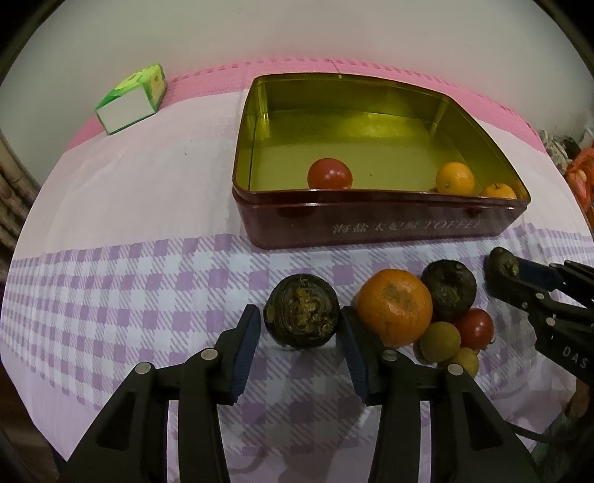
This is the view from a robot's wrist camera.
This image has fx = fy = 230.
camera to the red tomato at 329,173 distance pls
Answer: 142mm.
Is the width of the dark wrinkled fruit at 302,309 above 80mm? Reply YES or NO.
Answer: NO.
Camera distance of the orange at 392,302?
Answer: 99mm.
